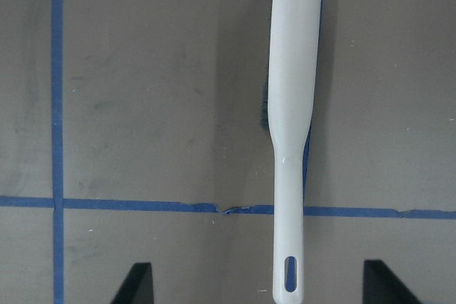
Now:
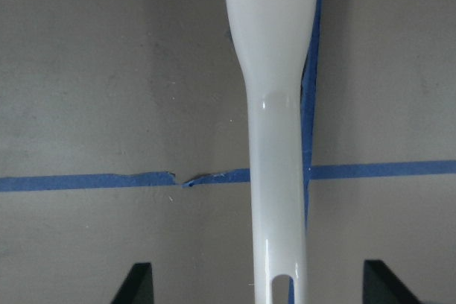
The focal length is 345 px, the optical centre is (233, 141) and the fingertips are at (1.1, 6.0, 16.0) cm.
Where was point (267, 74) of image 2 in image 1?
[287, 146]
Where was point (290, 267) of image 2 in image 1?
[295, 254]
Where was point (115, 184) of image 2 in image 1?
[179, 209]
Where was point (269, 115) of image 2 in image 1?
[287, 168]
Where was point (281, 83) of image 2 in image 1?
[294, 151]
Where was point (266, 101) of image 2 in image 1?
[286, 160]
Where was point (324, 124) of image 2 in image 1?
[312, 180]
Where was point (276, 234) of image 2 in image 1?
[288, 233]
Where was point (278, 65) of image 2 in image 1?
[293, 142]
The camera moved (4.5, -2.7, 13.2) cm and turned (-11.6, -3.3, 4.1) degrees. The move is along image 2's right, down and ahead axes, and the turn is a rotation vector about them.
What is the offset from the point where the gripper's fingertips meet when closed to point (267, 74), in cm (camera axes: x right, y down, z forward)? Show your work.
Match in image 1: (287, 146)
Lens distortion: small
With the camera's turn undone = (287, 146) rotated by (11.6, 3.3, -4.1) degrees = (307, 70)
Parallax in x = 307 - 267 = 40 px
Pixels from centre = 307 - 233 = 74 px
Depth = (focal length × move right - pixels from centre × move ahead) / parallax = (345 × 4.5 - 74 × 13.2) / 40 = (1552.5 - 976.8) / 40 = 575.7 / 40 = 14.4 cm
Right of the camera = (x - centre x) × depth / focal length = (267 - 233) × 14.4 / 345 = 1.4 cm
Down from the camera = (y - centre y) × depth / focal length = (74 - 141) × 14.4 / 345 = -2.8 cm
From the fingertips = (right, down, depth) - fingertips = (1.4, -2.8, 14.4) - (1.1, 6.0, 16.0) = (0.3, -8.8, -1.6) cm
Between the fingers? no
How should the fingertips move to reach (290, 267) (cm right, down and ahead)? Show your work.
Match in image 1: (295, 254)
Lens distortion: small
With the camera's turn undone = (295, 254) rotated by (11.6, 3.3, -4.1) degrees = (318, 176)
Parallax in y = 176 - 267 = -91 px
Pixels from centre = 176 - 141 = 35 px
Depth = (focal length × move down - pixels from centre × move ahead) / parallax = (345 × (-2.7) - 35 × 13.2) / (-91) = (-931.5 - 462) / (-91) = -1393.5 / (-91) = 15.3 cm
Right of the camera = (x - centre x) × depth / focal length = (290 - 233) × 15.3 / 345 = 2.5 cm
Down from the camera = (y - centre y) × depth / focal length = (267 - 141) × 15.3 / 345 = 5.6 cm
From the fingertips = (right, down, depth) - fingertips = (2.5, 5.6, 15.3) - (1.1, 6.0, 16.0) = (1.4, -0.4, -0.7) cm
Between the fingers? yes
